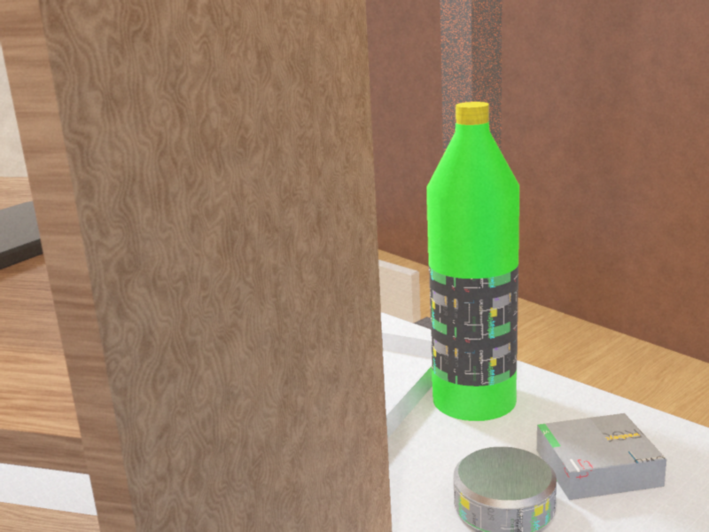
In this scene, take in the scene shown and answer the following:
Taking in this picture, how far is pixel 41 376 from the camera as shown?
0.280 meters

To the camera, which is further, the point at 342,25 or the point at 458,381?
the point at 458,381

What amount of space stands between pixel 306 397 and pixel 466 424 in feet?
1.449

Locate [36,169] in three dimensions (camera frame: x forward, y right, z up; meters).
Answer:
(0.211, -0.083, 0.025)

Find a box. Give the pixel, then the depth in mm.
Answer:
[600, 456], 692 mm

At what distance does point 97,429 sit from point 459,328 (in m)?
0.572

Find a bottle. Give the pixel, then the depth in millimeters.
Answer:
[473, 273], 756 millimeters

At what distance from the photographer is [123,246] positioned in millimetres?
234

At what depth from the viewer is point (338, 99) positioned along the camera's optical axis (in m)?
0.430

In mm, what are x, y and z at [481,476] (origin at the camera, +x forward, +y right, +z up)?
(665, 105, -175)

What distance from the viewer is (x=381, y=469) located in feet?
1.840

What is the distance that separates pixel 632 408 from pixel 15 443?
27.32 inches

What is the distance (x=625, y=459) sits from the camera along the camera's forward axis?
0.686 m

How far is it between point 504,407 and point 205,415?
22.48 inches

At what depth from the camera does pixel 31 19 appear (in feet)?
0.642

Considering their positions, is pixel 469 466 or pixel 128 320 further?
pixel 469 466

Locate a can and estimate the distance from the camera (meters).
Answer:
(504,490), 0.646 meters

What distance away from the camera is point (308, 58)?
38.1 cm

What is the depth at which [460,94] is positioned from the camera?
1.951 metres

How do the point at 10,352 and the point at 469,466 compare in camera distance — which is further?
the point at 469,466
